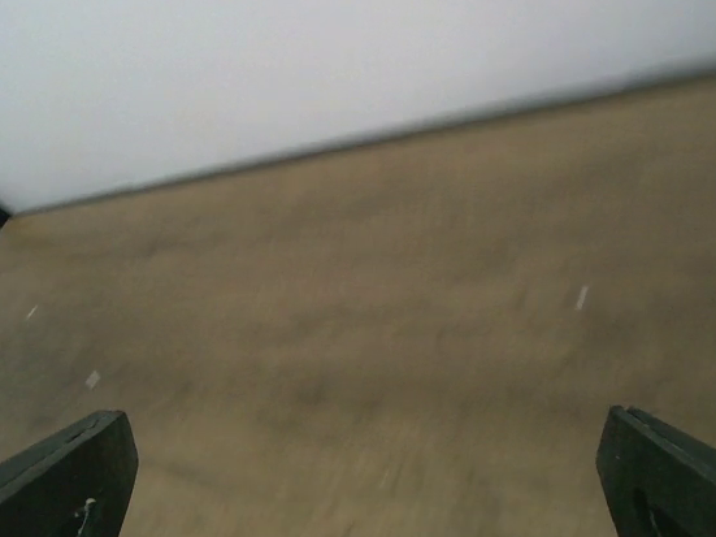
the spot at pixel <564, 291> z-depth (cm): 30.2
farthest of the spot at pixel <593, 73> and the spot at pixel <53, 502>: spot at pixel <593, 73>
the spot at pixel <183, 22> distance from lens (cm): 43.2
